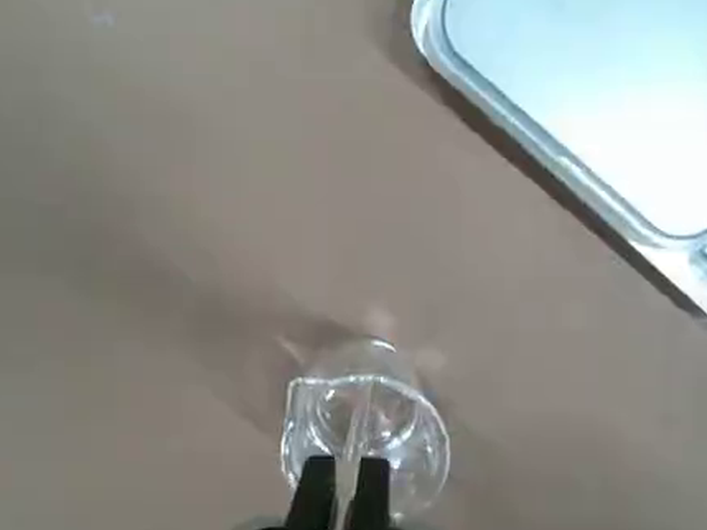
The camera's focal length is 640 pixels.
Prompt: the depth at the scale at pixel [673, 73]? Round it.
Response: 24 centimetres.

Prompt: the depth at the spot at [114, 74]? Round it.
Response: 27 centimetres.

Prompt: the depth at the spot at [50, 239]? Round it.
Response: 28 centimetres.

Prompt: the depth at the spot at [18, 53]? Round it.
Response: 27 centimetres.

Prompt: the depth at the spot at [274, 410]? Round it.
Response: 29 centimetres.

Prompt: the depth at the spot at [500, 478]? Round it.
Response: 29 centimetres.

